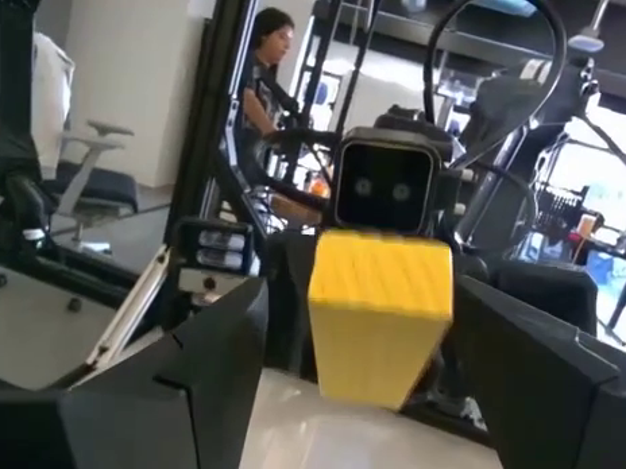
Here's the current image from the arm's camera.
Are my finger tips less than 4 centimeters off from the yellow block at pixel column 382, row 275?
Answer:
yep
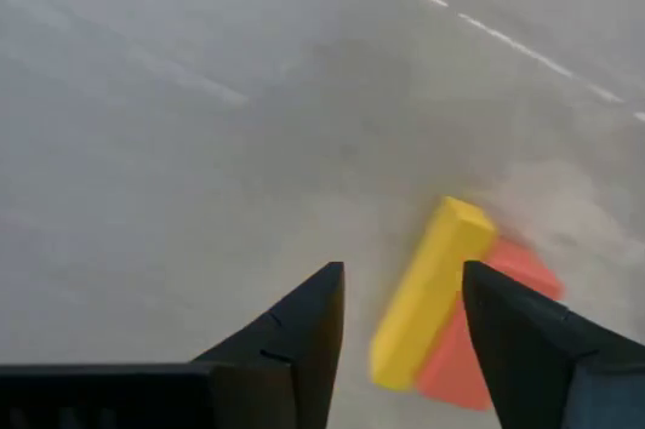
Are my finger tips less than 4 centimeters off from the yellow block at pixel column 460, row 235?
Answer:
yep
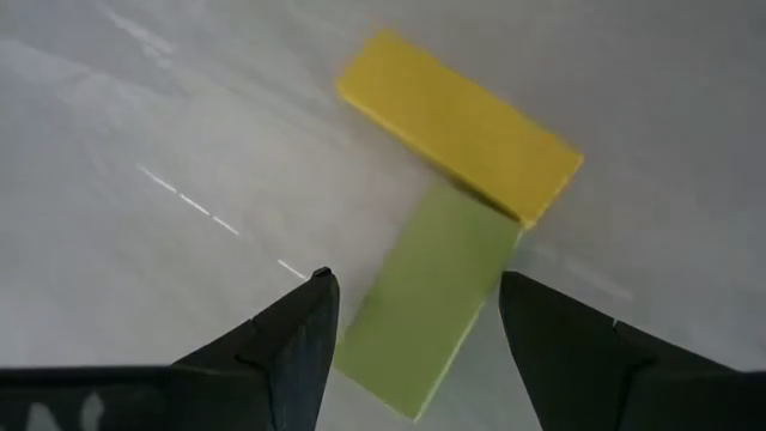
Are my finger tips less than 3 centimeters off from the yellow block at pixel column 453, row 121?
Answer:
nope
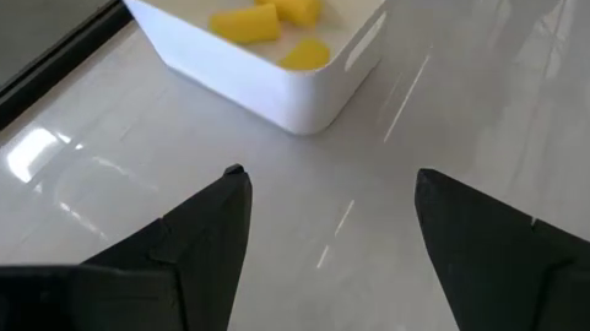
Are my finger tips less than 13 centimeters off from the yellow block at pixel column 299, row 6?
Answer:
nope
